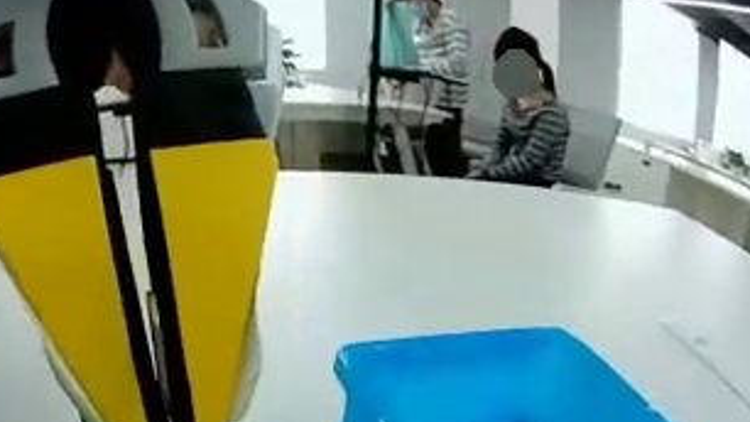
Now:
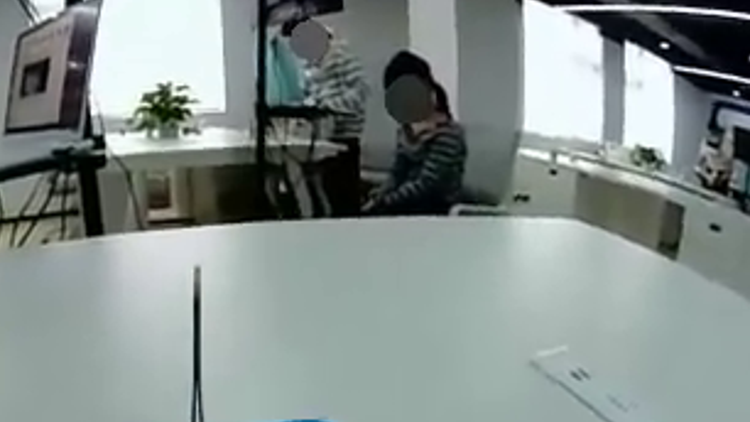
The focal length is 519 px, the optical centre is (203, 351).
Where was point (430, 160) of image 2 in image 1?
[535, 137]
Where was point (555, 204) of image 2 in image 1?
[648, 195]
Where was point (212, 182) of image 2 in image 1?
[315, 138]
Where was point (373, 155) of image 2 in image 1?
[476, 127]
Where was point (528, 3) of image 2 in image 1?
out of view
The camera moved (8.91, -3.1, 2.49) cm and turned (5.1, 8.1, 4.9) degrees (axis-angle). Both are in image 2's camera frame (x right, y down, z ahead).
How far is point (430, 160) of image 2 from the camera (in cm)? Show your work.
Match in image 1: (535, 137)
Lens distortion: too large to triangulate
Depth by eye ≈ 177.5 cm
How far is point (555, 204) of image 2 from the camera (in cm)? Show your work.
Match in image 1: (648, 195)
Lens distortion: too large to triangulate
Depth by eye ≈ 242.1 cm
